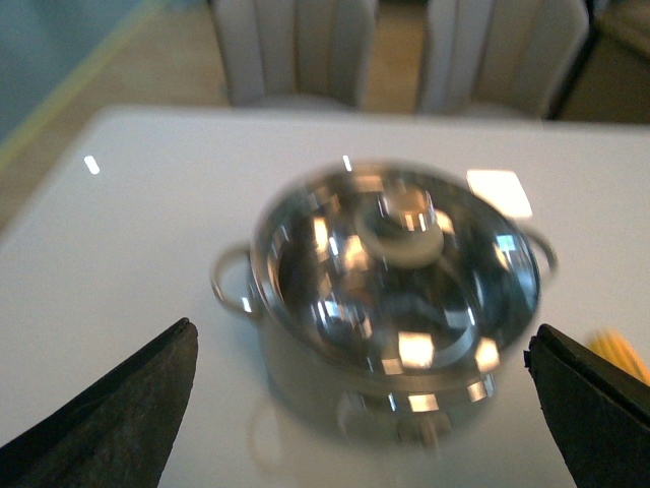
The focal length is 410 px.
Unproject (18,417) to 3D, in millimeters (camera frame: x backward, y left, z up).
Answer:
(-381, 289, -159)

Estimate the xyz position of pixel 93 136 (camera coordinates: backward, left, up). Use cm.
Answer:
(-72.0, 41.2, 20.2)

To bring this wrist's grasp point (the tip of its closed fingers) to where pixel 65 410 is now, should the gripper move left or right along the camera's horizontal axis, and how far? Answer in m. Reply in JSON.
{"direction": "left", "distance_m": 0.053}

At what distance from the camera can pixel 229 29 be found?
120.1 centimetres

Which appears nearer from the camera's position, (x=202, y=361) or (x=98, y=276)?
(x=202, y=361)

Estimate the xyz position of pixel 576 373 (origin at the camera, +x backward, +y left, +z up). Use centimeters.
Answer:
(-8.3, -5.2, -2.6)

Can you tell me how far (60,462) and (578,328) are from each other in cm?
53.2

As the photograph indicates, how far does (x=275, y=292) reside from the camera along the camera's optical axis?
32.5cm

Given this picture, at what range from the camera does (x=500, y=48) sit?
1.28 metres

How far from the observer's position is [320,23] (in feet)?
4.11

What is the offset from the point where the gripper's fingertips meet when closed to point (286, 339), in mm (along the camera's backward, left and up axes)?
(-192, 36, -43)

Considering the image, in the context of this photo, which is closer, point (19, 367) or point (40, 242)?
point (19, 367)

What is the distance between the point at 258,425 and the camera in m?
0.38

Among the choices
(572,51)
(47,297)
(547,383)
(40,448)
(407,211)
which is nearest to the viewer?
(40,448)

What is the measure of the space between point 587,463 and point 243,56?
4.578ft

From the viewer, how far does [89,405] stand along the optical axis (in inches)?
2.74

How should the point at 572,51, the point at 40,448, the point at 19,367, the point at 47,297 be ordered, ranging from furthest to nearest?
the point at 572,51 > the point at 47,297 > the point at 19,367 > the point at 40,448

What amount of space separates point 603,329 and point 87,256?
0.64 meters

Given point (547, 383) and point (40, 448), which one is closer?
point (40, 448)

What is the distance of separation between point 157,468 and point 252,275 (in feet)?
0.83

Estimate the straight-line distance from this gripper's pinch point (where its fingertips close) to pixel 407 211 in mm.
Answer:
210

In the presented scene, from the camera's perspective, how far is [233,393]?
402mm

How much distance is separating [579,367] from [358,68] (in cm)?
131.1

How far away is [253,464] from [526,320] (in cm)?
26.3

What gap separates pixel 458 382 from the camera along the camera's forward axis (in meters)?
0.28

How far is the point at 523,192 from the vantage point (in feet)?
2.12

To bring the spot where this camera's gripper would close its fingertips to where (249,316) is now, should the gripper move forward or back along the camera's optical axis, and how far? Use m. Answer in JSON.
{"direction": "forward", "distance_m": 0.226}
